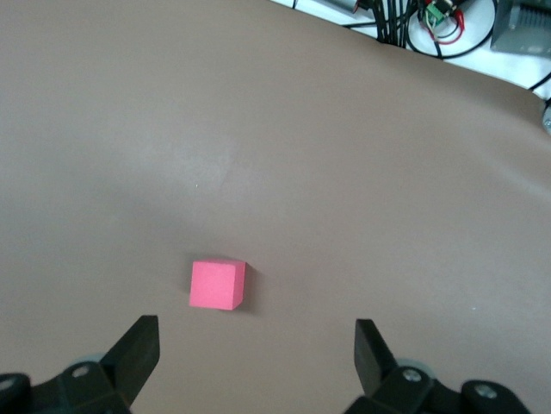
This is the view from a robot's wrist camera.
* **the red foam cube physical width:** 7.2 centimeters
* **the red foam cube depth from viewpoint:** 44.1 centimeters
